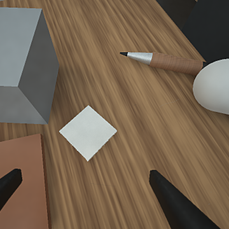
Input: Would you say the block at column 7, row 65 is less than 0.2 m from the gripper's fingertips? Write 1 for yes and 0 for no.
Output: 1
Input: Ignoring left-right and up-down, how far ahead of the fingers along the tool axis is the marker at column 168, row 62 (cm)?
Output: 11.5 cm
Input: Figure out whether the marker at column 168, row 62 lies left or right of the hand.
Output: right
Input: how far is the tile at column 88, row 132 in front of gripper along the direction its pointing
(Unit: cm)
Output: 6.5 cm
